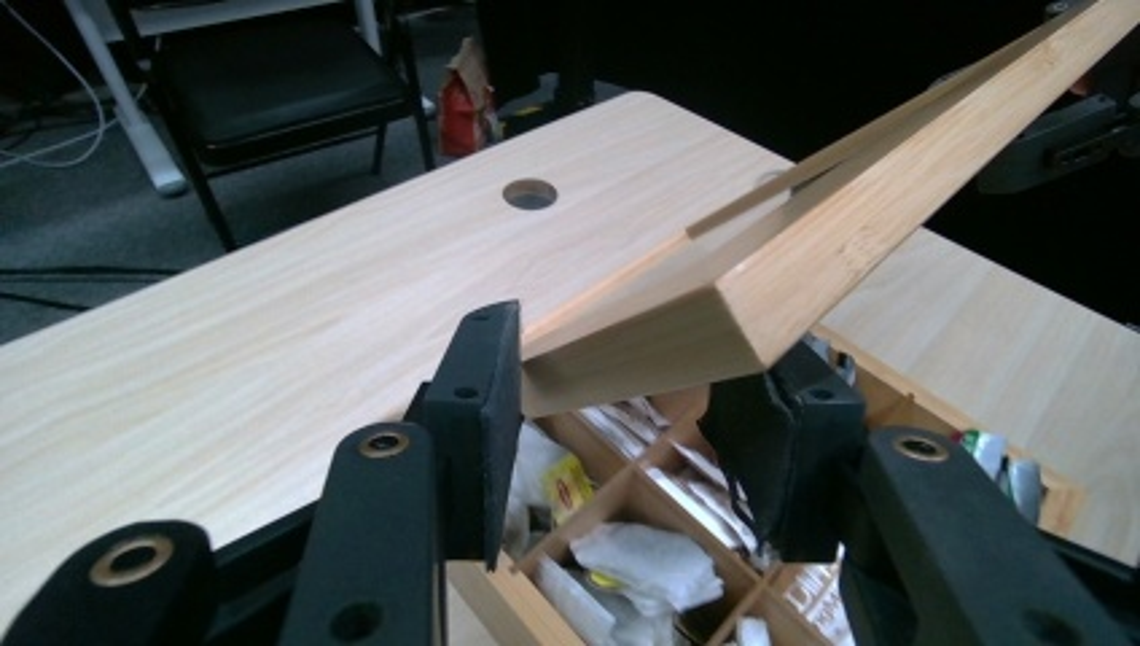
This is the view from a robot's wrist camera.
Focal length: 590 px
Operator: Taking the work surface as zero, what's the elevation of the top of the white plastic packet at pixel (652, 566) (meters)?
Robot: Its top is 0.082 meters up.
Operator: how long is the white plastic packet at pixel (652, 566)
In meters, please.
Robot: Looks like 0.061 meters.
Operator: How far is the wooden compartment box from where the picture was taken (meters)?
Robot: Its depth is about 0.252 meters.
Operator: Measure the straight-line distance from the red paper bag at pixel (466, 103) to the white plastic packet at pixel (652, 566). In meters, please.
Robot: Looks like 1.537 meters.
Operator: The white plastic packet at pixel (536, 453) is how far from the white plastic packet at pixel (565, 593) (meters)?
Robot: Looks like 0.065 meters.
